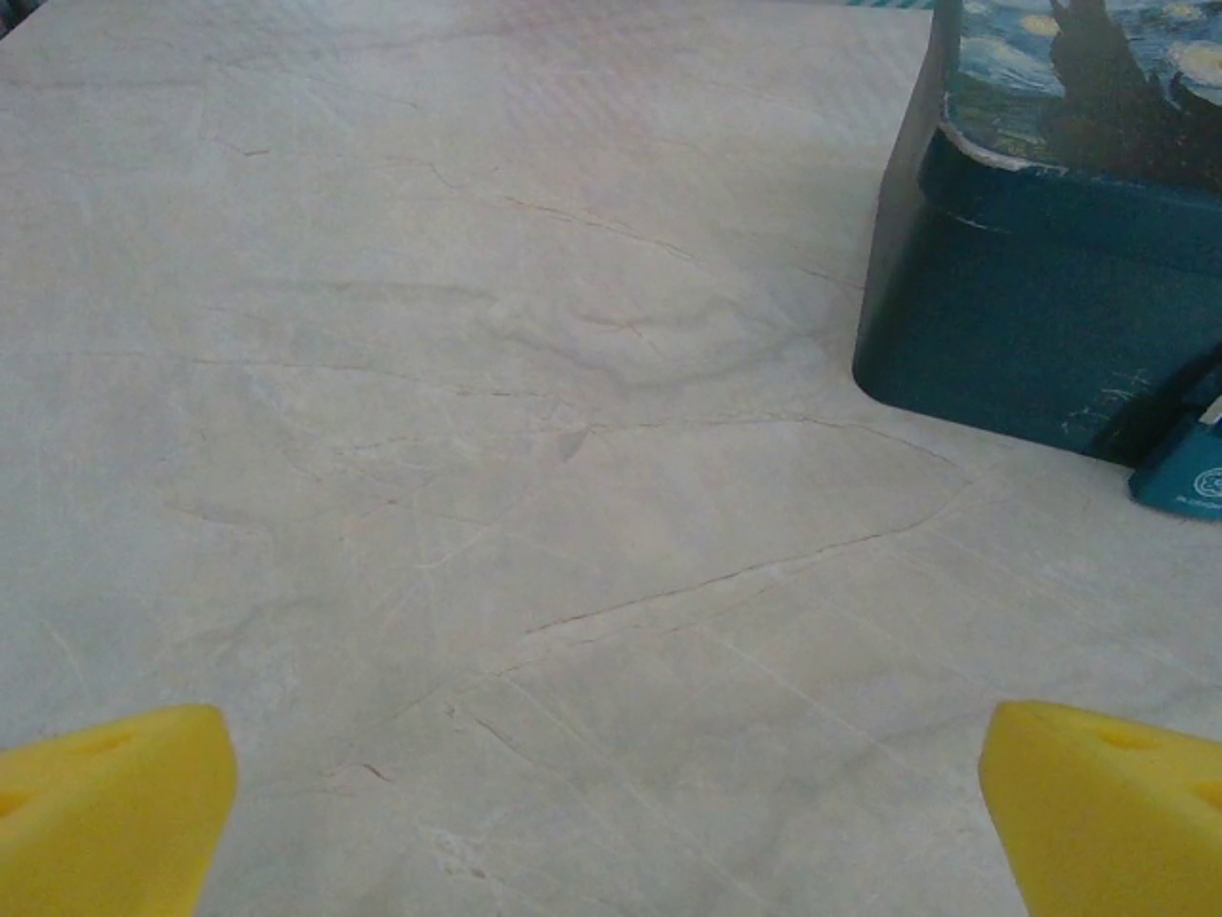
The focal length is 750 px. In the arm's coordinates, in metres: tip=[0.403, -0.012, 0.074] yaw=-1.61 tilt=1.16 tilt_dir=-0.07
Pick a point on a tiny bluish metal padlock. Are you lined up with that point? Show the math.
Tiny bluish metal padlock: pixel (1177, 482)
Spot straight below the gripper: (589, 854)
Offset right in the picture ≈ 0.141 m
Offset up in the picture ≈ 0.078 m
Picture right, in the arm's axes = (cos(yaw), sin(yaw)) = (cos(-1.61), sin(-1.61)) = (-0.039, -0.999)
Picture up, in the arm's axes = (-sin(yaw), cos(yaw)) = (0.999, -0.039)
Move = offset right · picture right + offset up · picture up = 0.141 · (-0.039, -0.999) + 0.078 · (0.999, -0.039) = (0.072, -0.144) m
Target = tip + move = (0.403, -0.012) + (0.072, -0.144) = (0.475, -0.156) m
Length of the move = √(0.072² + (-0.144)²) = 0.161 m
Lined up (within 0.02 m)? 0.161 ≥ 0.02, so no
